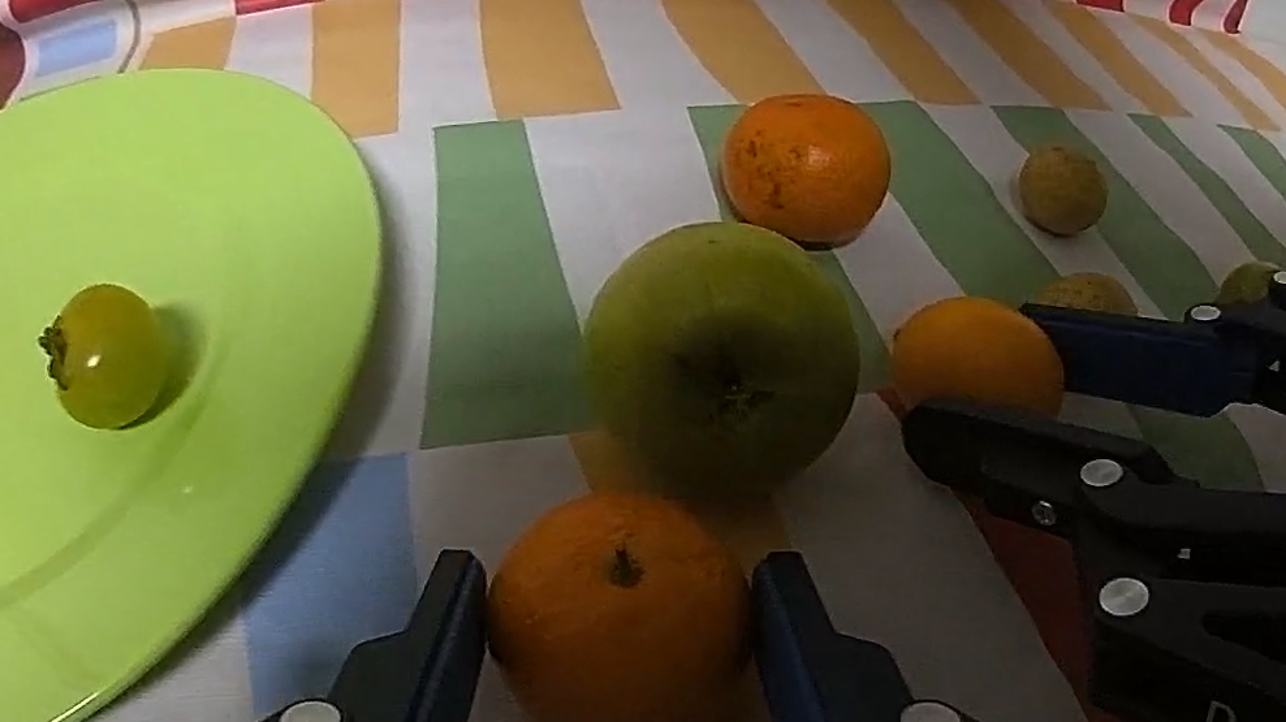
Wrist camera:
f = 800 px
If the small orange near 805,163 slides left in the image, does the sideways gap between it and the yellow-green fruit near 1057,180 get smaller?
no
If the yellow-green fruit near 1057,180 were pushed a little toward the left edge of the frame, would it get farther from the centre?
no
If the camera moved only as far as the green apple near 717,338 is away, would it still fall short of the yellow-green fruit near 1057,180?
yes
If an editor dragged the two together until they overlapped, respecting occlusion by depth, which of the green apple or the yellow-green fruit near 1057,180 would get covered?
the yellow-green fruit
